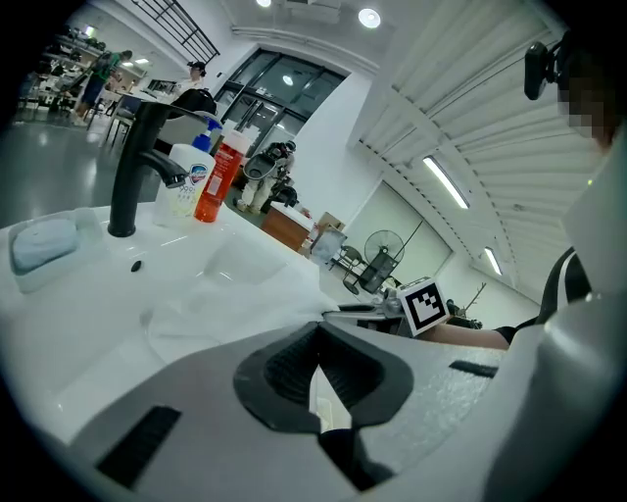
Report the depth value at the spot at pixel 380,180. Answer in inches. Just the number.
137.4

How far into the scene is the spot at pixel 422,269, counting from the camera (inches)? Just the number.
165.2

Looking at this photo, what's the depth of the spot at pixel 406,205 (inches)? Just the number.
145.5

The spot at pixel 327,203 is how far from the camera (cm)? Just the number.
367.5

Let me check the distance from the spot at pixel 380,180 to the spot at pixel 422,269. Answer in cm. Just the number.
311.1

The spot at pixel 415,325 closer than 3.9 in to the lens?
No

